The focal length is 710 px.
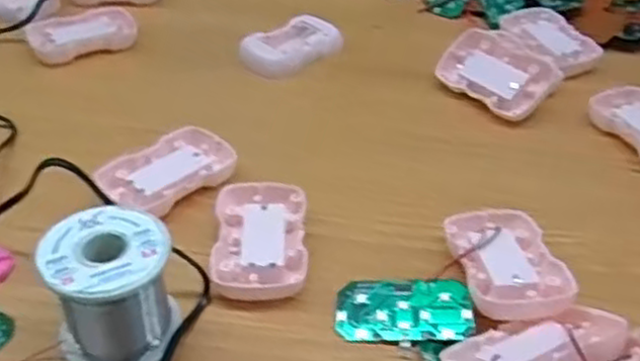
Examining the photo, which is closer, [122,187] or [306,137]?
[122,187]

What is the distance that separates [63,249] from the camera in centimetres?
34.4

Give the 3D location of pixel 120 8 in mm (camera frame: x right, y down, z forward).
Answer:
(-184, -158, 654)

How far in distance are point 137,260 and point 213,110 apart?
0.714 feet

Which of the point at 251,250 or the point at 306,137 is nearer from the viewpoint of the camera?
the point at 251,250

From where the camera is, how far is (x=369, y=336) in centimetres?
38.6

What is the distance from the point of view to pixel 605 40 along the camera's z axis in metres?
0.626

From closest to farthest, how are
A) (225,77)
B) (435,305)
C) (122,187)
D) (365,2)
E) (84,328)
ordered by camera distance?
1. (84,328)
2. (435,305)
3. (122,187)
4. (225,77)
5. (365,2)

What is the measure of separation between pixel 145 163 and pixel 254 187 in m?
0.078

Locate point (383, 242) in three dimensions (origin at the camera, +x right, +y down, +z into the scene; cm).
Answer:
(3.9, 3.8, 43.9)

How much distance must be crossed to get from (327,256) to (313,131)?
143mm

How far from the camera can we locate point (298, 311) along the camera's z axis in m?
0.398

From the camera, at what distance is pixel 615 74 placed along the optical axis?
0.584 m

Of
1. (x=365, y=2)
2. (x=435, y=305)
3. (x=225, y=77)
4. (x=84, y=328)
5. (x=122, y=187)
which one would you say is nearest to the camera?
(x=84, y=328)

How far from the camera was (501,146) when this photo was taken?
533 mm

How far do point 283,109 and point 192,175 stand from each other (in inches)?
4.48

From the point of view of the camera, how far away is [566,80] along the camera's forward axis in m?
0.575

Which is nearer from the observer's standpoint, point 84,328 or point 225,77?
point 84,328

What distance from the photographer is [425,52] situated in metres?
0.623

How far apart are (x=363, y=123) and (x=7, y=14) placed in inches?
13.94

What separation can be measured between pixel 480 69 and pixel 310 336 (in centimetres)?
28.4

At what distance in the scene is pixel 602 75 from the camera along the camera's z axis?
0.582 meters

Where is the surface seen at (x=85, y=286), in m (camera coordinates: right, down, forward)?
(-0.109, 0.049, 0.329)
